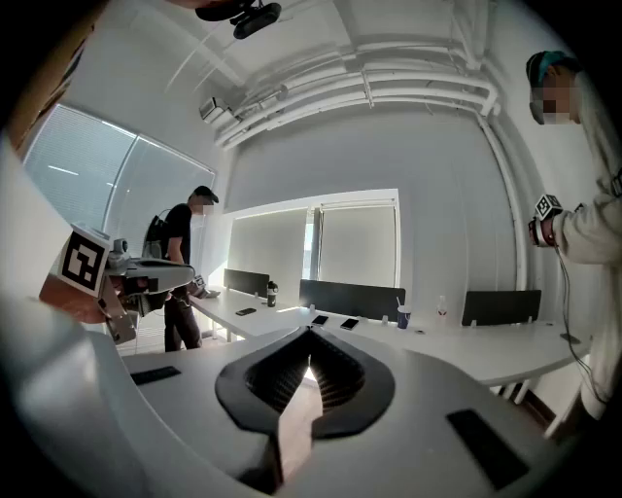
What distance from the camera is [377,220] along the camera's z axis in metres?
1.266

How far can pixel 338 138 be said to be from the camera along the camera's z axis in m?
1.348

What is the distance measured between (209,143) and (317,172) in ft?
5.928

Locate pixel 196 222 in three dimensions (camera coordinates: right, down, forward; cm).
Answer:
(-152.7, -41.1, 166.1)

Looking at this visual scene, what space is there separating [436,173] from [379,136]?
2.180ft

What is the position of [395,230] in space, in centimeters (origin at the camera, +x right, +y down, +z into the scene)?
(74.5, -20.2, 118.9)

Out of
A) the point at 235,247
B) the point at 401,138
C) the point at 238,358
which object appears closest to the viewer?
the point at 238,358

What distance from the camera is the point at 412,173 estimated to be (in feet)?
3.301

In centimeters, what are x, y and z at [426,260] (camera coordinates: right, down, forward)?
(84.1, 5.3, 91.2)

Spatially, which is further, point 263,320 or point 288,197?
point 288,197

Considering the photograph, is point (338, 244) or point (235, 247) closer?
point (338, 244)

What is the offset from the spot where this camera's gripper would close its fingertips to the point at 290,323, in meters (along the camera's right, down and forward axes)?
(-0.120, 0.381, 0.743)

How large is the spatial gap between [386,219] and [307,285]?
3.001 ft

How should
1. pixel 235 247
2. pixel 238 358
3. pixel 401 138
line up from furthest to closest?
1. pixel 235 247
2. pixel 401 138
3. pixel 238 358

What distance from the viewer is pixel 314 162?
1.419 m

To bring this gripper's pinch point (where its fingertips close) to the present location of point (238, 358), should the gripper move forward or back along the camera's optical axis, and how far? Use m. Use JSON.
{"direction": "back", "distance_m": 0.044}

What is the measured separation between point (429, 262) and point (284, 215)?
4.847 feet

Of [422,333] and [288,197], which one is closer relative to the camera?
[422,333]

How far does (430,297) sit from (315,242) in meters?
1.113

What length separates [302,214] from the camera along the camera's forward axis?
1.552 meters

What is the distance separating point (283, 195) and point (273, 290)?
3.287ft

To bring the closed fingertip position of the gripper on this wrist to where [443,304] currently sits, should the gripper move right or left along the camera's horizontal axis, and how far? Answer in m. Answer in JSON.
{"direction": "right", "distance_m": 0.815}

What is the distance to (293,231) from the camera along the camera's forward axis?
5.140ft

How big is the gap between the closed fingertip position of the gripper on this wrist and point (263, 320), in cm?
89.8

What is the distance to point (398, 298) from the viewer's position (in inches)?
34.37

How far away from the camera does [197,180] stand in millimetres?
1609

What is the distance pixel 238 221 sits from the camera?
79.34 inches
